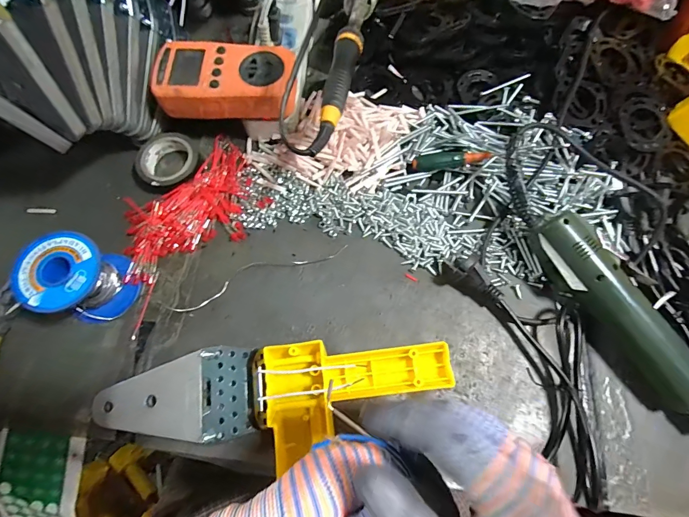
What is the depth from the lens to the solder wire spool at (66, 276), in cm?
28.6
